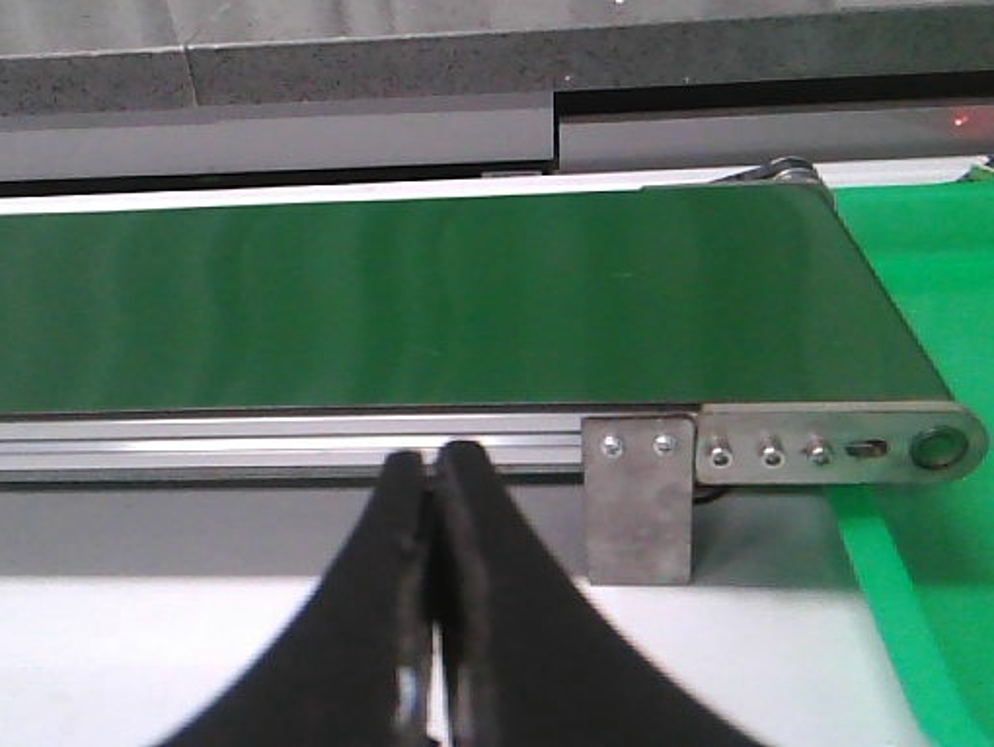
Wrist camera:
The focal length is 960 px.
<question>can u tell if the green tray at (954, 562) is left or right of gripper
Use a full sentence.</question>
<answer>Horizontally, the green tray at (954, 562) is offset from the gripper to the right.</answer>
<question>Given the gripper's current pointing direction, how far ahead of the fingertips is the green tray at (954, 562) (centimetres)? Use a full sentence.</question>
<answer>The green tray at (954, 562) lies ahead of the gripper tips, along the gripper axis, by 16.6 centimeters.</answer>
<question>How far up or down in the gripper frame must the TCP shift to be aligned with the green tray at (954, 562) (centimetres)? Use a full sentence.</question>
<answer>On the wrist cam picture, the green tray at (954, 562) is away from where the fingers aim, vertically, by 13.5 centimeters down.</answer>
